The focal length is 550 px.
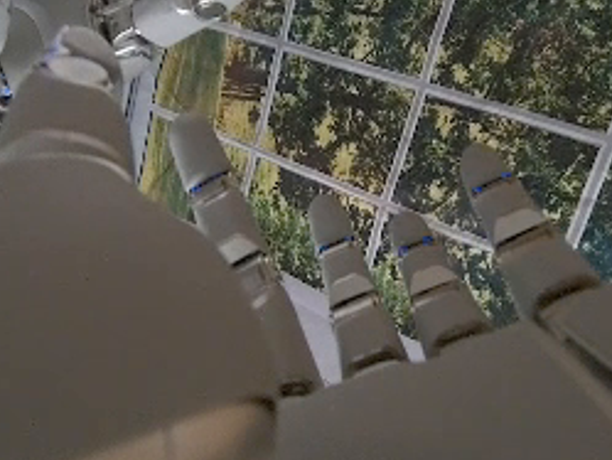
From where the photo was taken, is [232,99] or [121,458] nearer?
[121,458]

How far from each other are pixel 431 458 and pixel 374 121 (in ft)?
1.988

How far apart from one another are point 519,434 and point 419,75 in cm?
59.4

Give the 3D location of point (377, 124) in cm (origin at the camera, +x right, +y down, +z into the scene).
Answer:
(8.4, -11.4, 64.7)

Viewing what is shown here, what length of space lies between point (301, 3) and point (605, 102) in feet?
1.205

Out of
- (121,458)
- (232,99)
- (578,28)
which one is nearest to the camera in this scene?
(121,458)

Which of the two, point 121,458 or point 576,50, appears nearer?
point 121,458

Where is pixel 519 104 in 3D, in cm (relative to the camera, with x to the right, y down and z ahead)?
(22.2, -11.9, 56.7)

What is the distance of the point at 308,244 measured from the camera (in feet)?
2.316

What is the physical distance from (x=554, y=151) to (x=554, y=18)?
0.397ft

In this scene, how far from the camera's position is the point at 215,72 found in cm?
76.0

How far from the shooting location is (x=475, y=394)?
0.068 meters

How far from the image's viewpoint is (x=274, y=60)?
2.338 feet

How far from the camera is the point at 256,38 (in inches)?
28.45

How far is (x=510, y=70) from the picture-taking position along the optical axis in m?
0.569

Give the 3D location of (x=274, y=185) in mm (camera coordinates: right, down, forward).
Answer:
(-42, -53, 725)

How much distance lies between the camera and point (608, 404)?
0.205ft

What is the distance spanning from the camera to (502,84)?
574mm

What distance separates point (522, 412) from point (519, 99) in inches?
21.95

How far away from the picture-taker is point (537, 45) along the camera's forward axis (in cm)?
55.5

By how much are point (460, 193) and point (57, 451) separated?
1.936 feet

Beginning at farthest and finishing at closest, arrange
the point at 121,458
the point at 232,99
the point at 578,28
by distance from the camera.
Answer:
1. the point at 232,99
2. the point at 578,28
3. the point at 121,458
